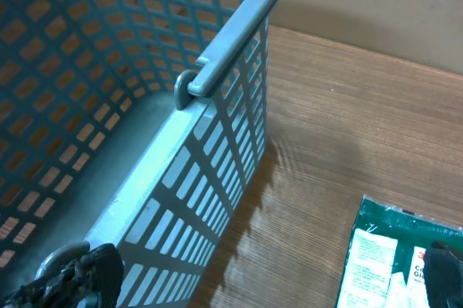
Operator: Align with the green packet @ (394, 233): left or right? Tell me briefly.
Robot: Right, I think.
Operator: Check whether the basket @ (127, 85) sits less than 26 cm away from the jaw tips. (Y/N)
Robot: N.
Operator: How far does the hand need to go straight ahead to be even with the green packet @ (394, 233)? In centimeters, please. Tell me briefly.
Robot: Roughly 21.0 cm.
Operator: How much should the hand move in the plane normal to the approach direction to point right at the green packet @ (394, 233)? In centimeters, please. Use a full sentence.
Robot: It's 15.0 cm right and 17.1 cm down in the gripper's frame.
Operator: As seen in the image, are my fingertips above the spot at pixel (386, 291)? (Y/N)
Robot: Y.
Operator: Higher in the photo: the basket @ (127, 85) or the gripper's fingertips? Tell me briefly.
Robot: The basket @ (127, 85) is higher in the photo.
